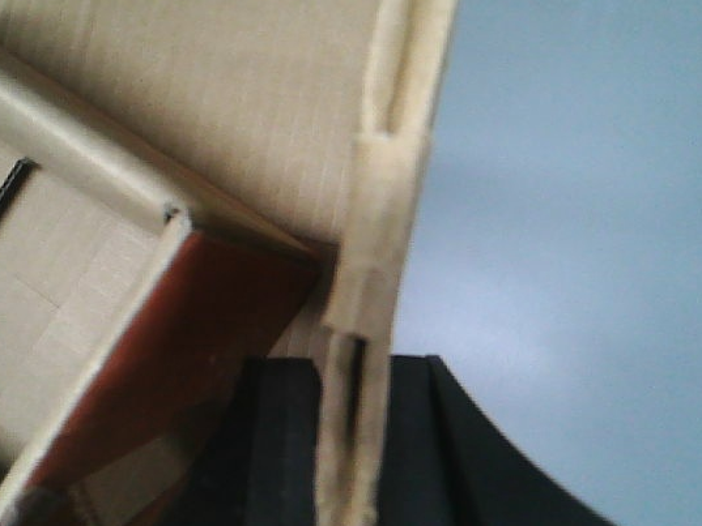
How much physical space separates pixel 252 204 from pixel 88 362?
0.426 feet

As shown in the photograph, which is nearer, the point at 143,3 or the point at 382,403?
the point at 382,403

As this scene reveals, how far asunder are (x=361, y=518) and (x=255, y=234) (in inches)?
3.96

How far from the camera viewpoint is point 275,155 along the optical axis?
0.26 m

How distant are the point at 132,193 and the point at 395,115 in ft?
0.27

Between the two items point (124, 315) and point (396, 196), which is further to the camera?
point (124, 315)

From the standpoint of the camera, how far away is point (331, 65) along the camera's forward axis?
25.4cm

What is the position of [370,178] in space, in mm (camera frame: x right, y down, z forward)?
(3, -11, 83)

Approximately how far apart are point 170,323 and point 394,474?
7.8 cm

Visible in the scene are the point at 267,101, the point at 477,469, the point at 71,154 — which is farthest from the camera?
the point at 267,101

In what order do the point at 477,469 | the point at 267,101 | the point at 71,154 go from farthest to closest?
the point at 267,101 > the point at 71,154 > the point at 477,469

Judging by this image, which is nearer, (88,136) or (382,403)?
(382,403)

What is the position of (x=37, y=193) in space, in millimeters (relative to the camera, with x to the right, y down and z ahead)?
(-132, -29, 271)

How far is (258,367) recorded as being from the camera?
10.5 cm

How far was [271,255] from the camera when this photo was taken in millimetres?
174

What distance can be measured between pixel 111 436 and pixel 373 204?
11.1cm

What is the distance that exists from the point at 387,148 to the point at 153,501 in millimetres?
182

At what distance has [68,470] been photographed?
149 millimetres

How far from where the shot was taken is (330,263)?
9.67 inches

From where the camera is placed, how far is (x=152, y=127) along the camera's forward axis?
10.48 inches

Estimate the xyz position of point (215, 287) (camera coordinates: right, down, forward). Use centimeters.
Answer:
(-3.2, 0.6, 15.4)

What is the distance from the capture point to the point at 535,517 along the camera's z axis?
0.07 m

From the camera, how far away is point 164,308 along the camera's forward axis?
13.8 cm
